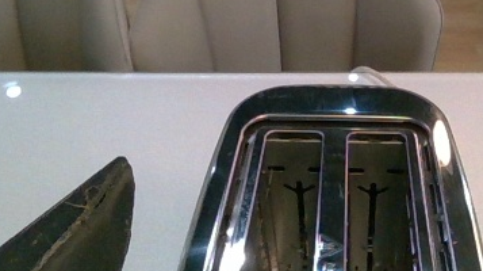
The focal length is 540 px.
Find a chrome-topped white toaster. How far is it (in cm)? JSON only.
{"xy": [329, 113], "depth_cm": 35.0}
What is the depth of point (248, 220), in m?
0.29
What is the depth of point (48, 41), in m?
0.86
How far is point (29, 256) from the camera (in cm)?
7.2
